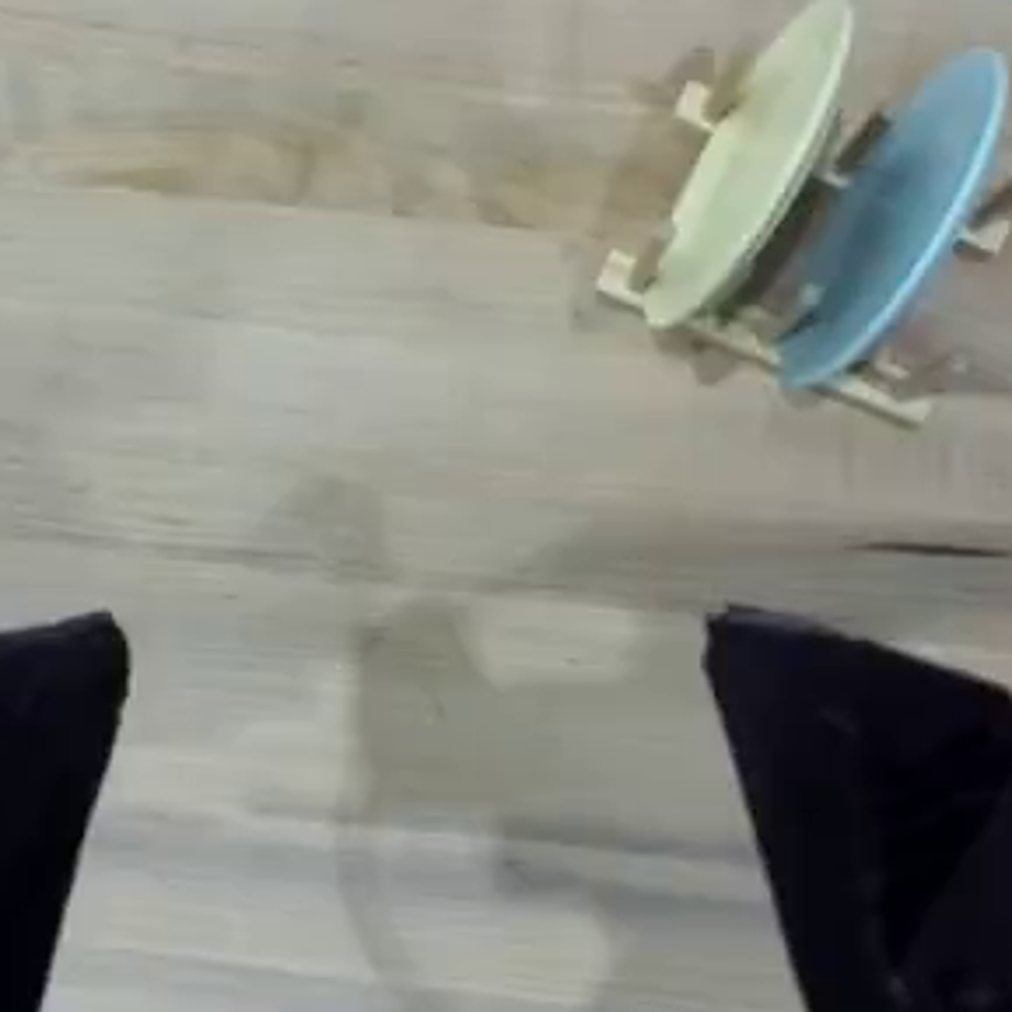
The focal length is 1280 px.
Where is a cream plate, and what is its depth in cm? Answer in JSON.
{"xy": [754, 152], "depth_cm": 40.3}
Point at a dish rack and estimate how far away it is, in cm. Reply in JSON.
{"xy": [877, 397], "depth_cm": 46.1}
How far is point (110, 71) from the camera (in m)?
0.487
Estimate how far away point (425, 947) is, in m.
0.468
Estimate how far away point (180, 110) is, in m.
0.485
